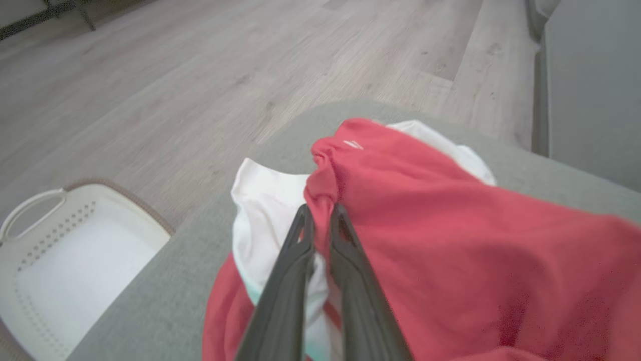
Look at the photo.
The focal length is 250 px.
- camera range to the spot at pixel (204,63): 92.1 centimeters
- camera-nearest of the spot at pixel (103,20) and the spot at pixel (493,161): the spot at pixel (493,161)
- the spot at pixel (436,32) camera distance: 110.2 centimeters
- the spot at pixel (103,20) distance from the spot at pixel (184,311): 166.5 centimeters
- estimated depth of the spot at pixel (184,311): 14.2 centimeters
